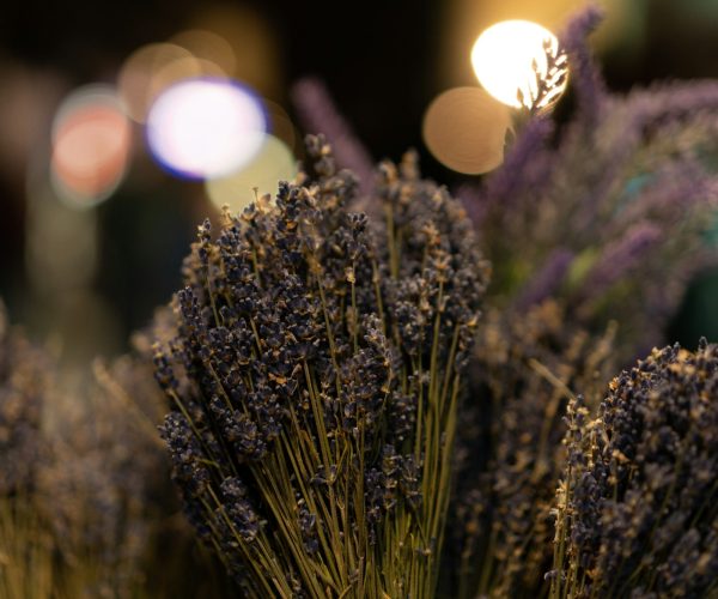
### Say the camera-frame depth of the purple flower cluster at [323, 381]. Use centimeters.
56.9

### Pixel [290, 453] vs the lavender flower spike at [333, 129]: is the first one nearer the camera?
yes

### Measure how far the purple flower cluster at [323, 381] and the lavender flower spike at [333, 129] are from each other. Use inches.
8.2

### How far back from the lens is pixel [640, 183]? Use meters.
0.755

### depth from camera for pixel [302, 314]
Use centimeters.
56.9

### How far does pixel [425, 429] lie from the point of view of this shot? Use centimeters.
59.3

